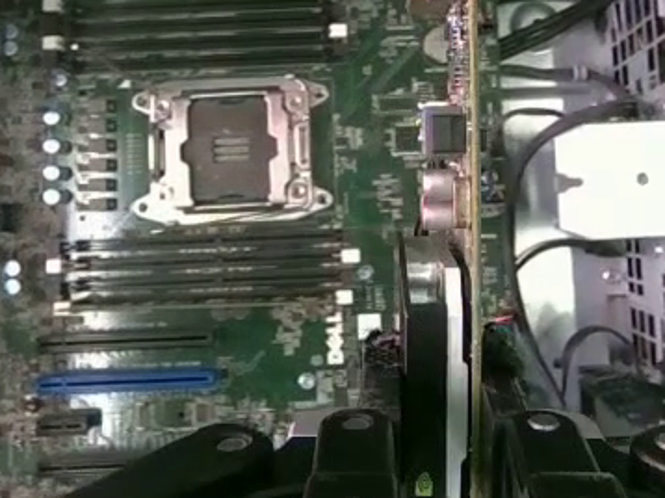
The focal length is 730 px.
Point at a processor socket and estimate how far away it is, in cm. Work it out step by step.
Pixel: (231, 140)
Edge pixels: (149, 154), (308, 147)
Span in pixels = √((308 − 149)² + (154 − 147)²) = 159 px
Actual span ≈ 8.3 cm
Depth = focal length × actual span ÷ span in pixels = 730 × 8.3 ÷ 159 = 38.1 cm
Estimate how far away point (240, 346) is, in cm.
37.6
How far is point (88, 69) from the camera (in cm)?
38.7
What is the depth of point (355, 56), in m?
0.390
